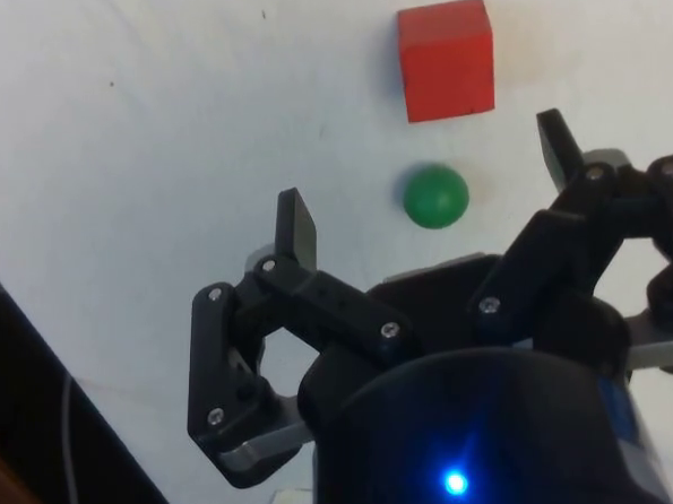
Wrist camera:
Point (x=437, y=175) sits 0.454 m from the camera.
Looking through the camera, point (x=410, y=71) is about 0.379 m away.
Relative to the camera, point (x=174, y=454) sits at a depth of 0.732 m.
